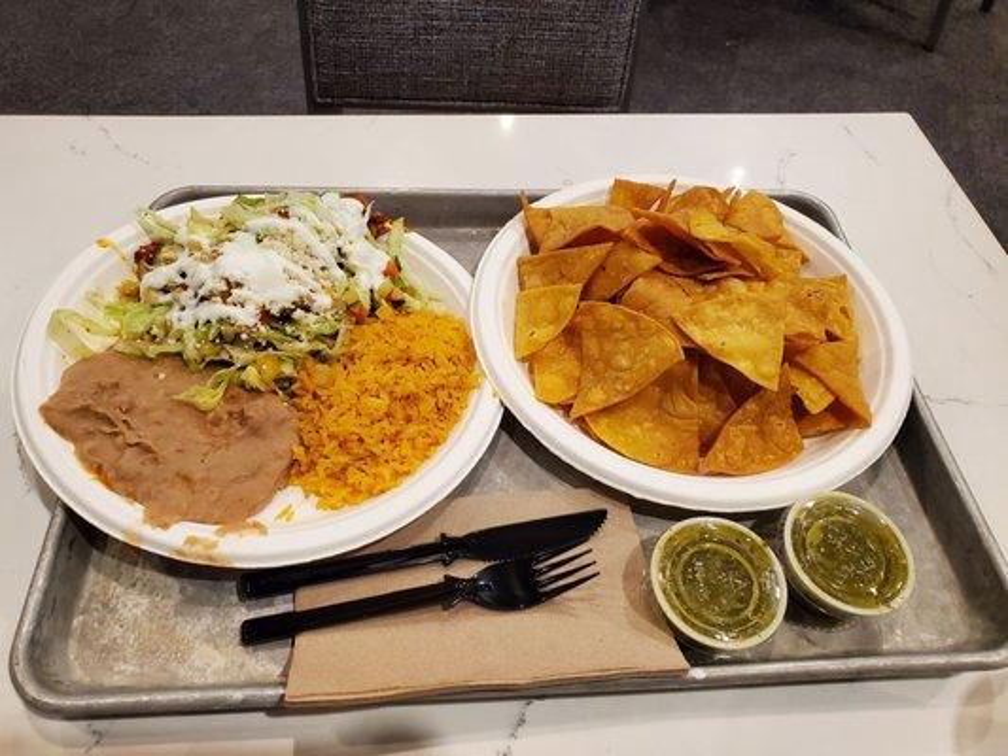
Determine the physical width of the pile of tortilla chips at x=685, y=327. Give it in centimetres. 20.5 cm
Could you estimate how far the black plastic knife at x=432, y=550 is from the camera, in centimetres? 58.1 cm
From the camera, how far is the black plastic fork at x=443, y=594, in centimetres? 56.2 cm
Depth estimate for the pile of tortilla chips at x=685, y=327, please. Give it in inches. 24.8 in
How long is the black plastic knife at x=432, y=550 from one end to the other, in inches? 7.0 in
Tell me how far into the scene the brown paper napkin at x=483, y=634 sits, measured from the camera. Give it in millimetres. 556 mm
